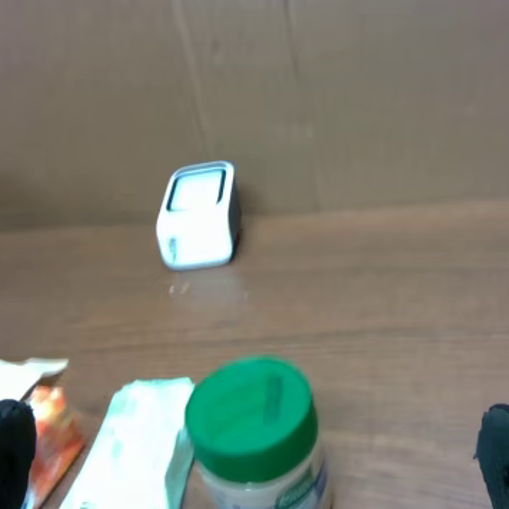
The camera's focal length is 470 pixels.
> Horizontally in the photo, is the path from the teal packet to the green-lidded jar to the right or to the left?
Right.
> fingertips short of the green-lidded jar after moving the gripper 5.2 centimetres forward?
Yes.
